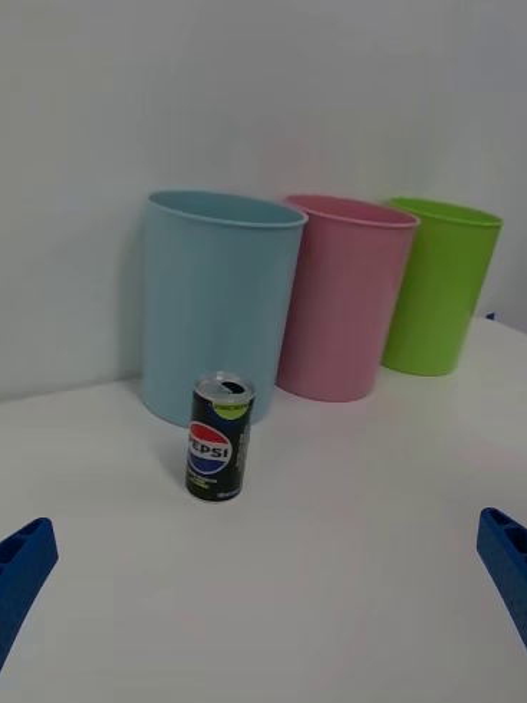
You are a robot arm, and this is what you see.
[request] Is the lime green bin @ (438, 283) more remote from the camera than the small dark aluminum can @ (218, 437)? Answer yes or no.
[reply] Yes
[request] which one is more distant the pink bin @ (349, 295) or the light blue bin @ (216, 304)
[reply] The pink bin
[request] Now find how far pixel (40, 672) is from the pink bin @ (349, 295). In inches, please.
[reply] 18.1 inches
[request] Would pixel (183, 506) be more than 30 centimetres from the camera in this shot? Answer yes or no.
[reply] Yes
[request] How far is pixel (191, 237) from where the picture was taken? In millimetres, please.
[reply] 513 millimetres
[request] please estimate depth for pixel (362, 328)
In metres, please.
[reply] 0.659 metres
